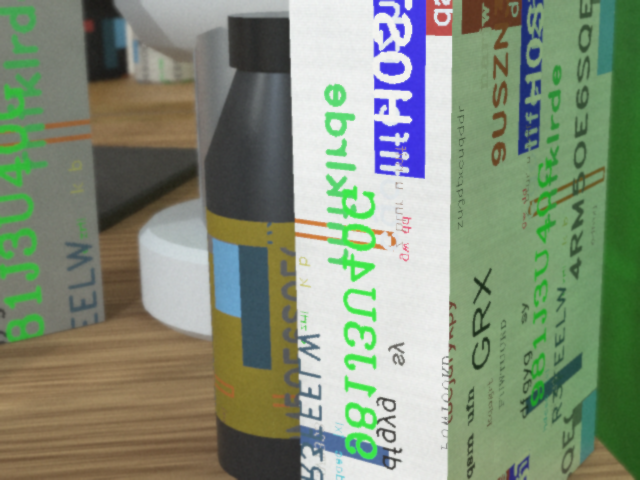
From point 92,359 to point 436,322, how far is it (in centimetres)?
20.0

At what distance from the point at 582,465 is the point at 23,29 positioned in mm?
240

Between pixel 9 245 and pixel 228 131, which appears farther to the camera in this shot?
pixel 9 245

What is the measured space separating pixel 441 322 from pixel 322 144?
1.76 inches

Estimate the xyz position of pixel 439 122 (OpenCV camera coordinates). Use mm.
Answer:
(23, -23, 213)

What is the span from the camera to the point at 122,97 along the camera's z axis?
1.206 metres

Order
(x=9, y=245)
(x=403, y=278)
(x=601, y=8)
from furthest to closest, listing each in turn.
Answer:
(x=9, y=245), (x=601, y=8), (x=403, y=278)

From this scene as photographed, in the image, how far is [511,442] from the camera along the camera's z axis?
0.259m

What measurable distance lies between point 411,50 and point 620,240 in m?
0.659

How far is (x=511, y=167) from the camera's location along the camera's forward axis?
23.9 cm

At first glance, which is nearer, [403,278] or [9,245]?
[403,278]

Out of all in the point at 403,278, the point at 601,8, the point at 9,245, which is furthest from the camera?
the point at 9,245

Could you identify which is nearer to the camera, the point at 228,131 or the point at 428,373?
the point at 428,373

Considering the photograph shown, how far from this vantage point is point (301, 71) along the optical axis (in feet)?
0.751

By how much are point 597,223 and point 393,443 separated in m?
0.092

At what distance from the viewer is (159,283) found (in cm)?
41.6

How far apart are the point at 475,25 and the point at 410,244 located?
4.5cm

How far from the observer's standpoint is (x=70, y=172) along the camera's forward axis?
410mm

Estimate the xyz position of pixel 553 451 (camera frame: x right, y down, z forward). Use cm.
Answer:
(6.0, 5.5, 28.4)

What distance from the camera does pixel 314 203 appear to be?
0.770 ft

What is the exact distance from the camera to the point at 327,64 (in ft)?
0.738

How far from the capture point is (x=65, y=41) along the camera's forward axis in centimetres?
39.9

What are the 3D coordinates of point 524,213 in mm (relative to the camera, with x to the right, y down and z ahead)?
(46, -6, 248)
